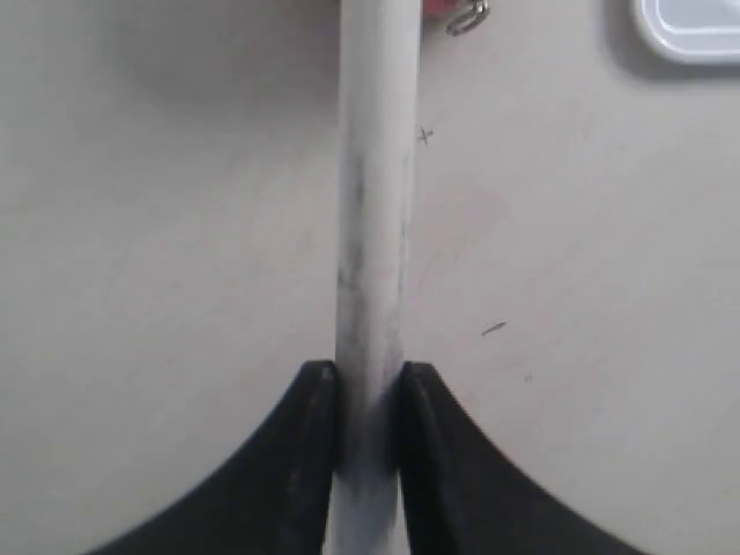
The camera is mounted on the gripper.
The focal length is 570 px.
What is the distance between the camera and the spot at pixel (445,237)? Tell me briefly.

It's 29.6 cm away.

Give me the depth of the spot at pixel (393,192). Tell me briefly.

Approximately 10.1 cm.

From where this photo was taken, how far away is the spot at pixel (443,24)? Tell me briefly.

Depth: 29.2 cm.

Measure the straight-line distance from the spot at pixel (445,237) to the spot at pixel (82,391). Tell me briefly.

I get 19.7 cm.

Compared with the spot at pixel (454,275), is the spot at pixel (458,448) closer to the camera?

yes

